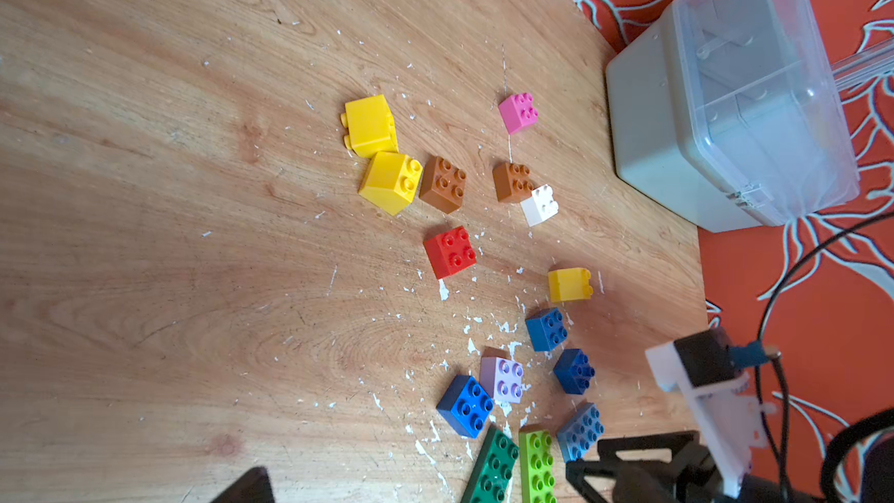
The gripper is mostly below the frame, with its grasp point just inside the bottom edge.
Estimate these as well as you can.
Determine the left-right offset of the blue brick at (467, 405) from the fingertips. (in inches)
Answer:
Right: 0.8 in.
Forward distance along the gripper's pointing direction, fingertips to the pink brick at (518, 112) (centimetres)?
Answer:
Roughly 33.8 cm.
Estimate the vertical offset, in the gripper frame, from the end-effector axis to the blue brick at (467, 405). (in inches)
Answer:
Down: 4.0 in.
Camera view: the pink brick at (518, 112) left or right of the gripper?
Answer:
Right.
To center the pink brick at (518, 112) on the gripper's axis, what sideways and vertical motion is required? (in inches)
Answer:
Right: 3.3 in, up: 3.1 in.
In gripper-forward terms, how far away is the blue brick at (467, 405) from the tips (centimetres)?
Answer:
Roughly 13.1 cm.
